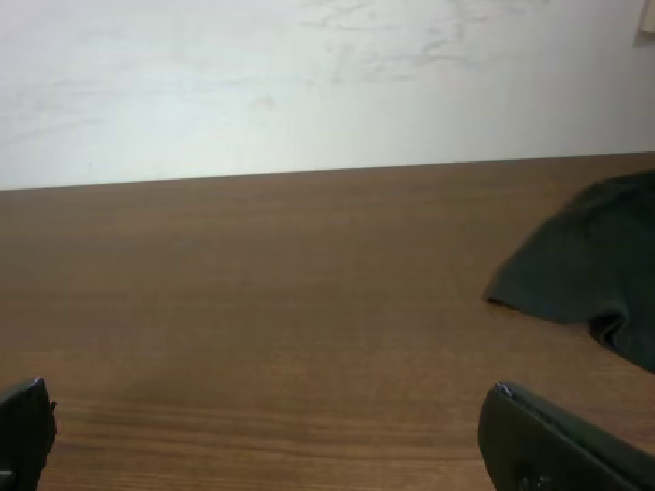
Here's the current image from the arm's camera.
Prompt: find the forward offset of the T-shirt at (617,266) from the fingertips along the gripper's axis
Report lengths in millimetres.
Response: About 263 mm, forward only.

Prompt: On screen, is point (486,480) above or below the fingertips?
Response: Point (486,480) appears below the fingertips in the 2D image.

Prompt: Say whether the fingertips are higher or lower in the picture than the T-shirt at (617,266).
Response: The fingertips are lower in the picture.

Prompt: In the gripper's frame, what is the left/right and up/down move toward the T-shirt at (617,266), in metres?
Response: Move the gripper 0.291 m to the right and 0.110 m down.

